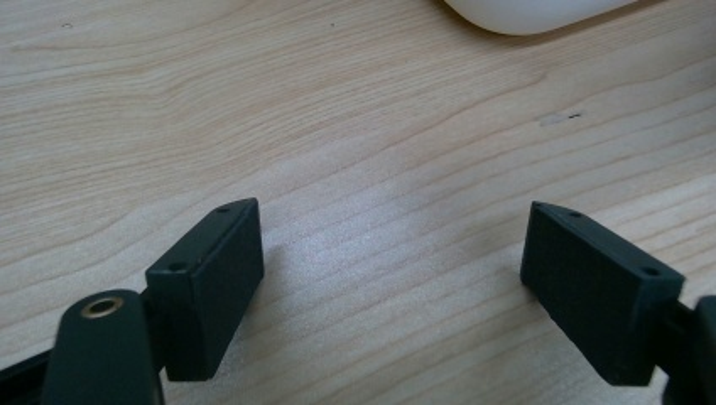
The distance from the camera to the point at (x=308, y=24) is 15.6 centimeters.
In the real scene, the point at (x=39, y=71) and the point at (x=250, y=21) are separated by 8.4 centimeters, point to point.
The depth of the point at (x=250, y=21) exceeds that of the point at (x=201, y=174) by 3.7 centimeters.
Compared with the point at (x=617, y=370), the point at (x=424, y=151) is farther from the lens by 6.4 centimeters.
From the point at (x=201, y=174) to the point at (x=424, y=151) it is 7.5 centimeters.
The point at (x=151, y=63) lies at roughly 14.4 centimeters from the camera.
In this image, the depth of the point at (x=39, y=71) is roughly 14.1 centimeters.
